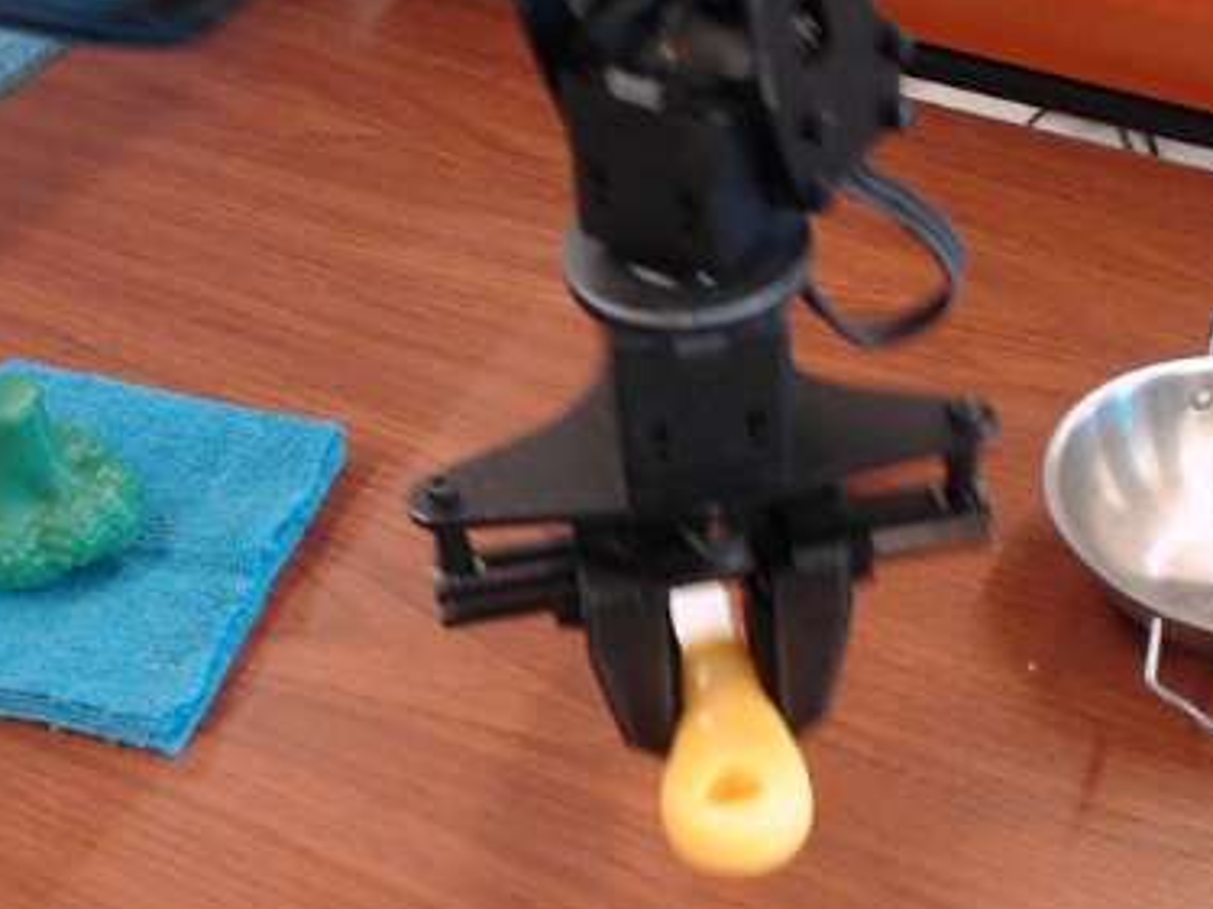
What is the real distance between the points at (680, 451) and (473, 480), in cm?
3.9
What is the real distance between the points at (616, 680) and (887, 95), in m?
0.12
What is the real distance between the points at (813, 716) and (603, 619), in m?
0.05
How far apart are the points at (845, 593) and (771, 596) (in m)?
0.03
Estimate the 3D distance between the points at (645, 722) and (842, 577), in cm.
4.9
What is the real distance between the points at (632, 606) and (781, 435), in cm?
4.2
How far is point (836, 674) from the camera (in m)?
0.36
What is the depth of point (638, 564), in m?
0.35
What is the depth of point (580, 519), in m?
0.33
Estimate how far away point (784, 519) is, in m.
0.35
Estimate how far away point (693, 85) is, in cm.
27.6
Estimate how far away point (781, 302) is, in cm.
29.8
